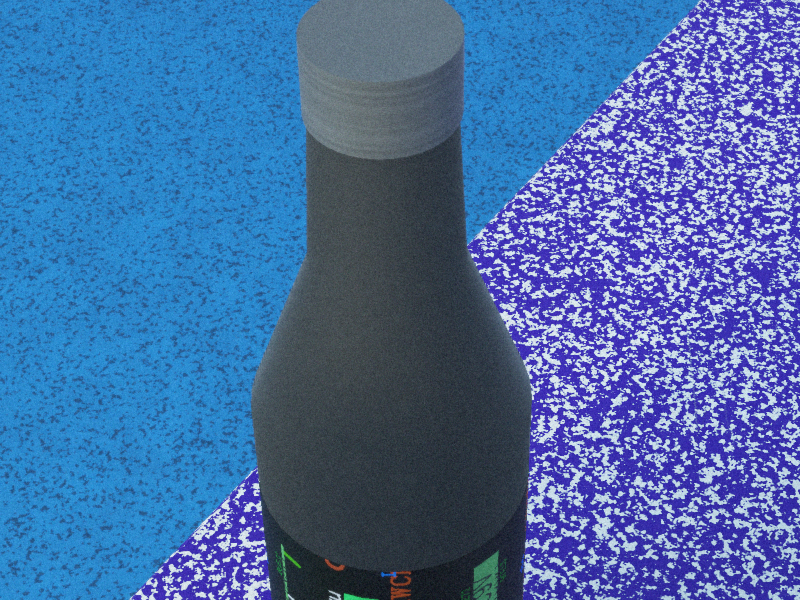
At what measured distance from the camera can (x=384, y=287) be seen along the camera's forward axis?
1.122 feet

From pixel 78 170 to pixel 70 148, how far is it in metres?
0.045

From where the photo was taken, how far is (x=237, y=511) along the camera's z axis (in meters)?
0.541

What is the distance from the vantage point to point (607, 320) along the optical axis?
598 mm

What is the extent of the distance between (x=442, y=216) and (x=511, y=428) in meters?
0.057

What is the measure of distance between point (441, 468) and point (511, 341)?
0.033 meters

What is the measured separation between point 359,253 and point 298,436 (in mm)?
47

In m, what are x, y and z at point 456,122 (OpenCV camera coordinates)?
(0.010, -0.032, 0.326)

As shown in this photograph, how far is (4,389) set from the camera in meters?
1.889

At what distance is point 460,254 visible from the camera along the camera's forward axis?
349mm

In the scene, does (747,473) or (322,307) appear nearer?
(322,307)

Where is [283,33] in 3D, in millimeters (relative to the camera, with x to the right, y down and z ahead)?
(-152, -348, 2350)

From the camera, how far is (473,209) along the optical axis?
2.086 meters

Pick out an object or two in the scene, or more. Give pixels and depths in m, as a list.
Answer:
- bottle (389, 336): 0.348 m

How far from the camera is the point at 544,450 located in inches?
21.90

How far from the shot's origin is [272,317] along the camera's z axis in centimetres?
196.1

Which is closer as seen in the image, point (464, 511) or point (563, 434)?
point (464, 511)

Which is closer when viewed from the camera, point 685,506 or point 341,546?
point 341,546
